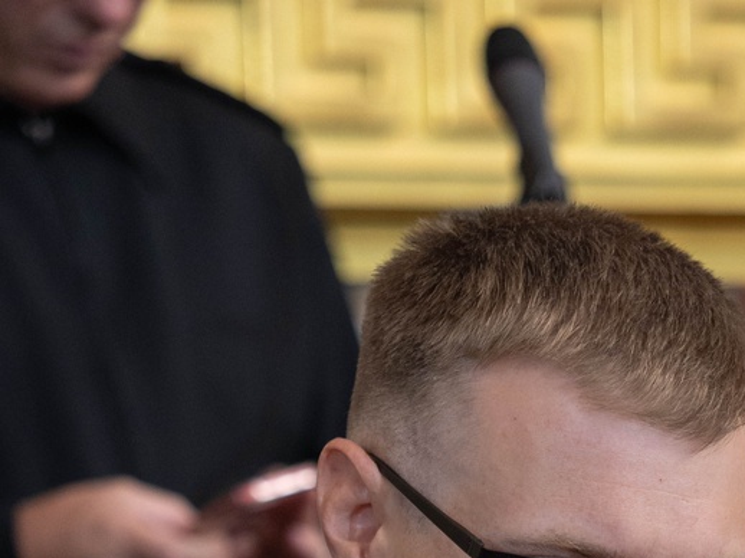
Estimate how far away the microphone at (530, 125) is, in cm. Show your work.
Edge pixels: (504, 26), (548, 202)
Real span parallel to the image plane ≈ 8.6 cm
Apparent span = sqrt((548 - 504)^2 + (202 - 26)^2) = 181 px
Focal length ≈ 8410 px
Distance = focal length * real span / apparent span = 8410 * 8.6 / 181 = 399.6 cm
